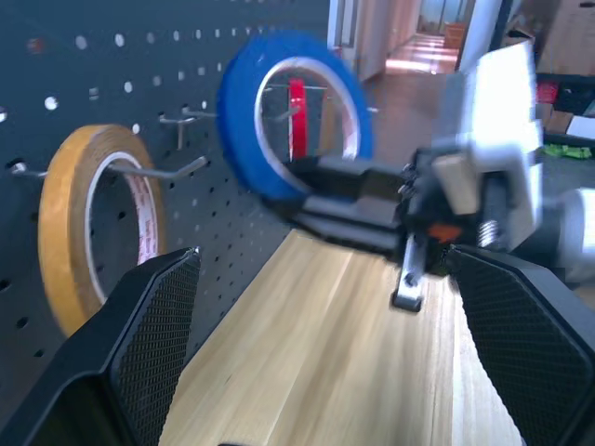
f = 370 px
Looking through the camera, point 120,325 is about 6 cm away.
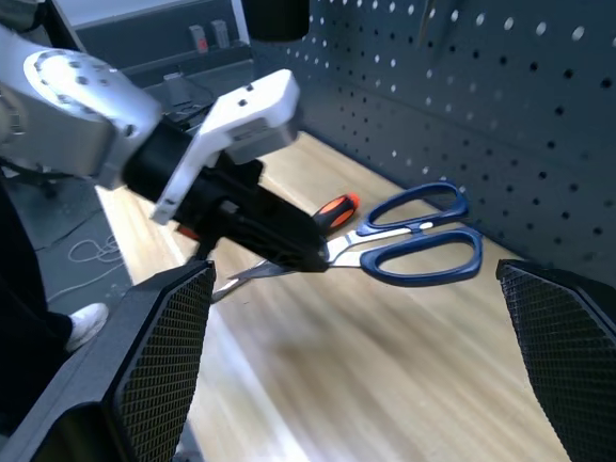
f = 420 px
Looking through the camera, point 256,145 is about 23 cm away.
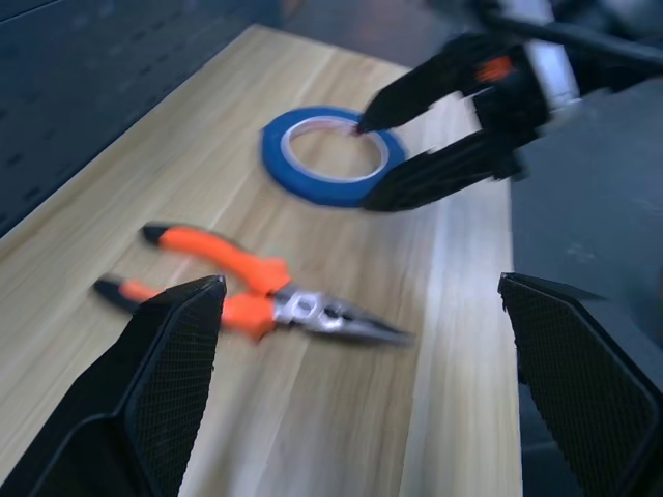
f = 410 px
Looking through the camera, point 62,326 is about 20 cm away.
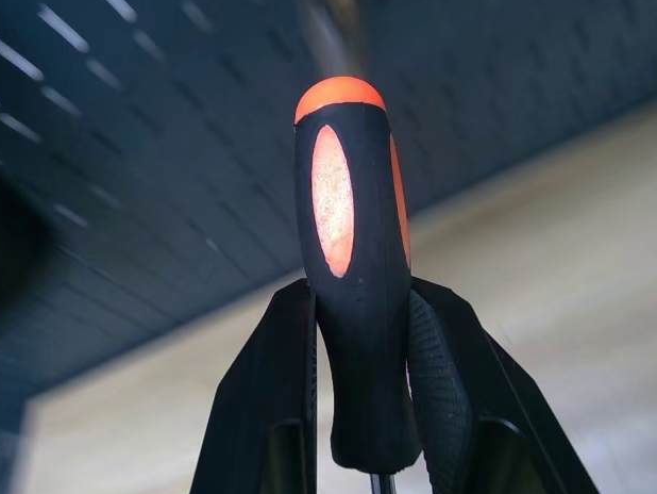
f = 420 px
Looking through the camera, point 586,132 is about 28 cm away.
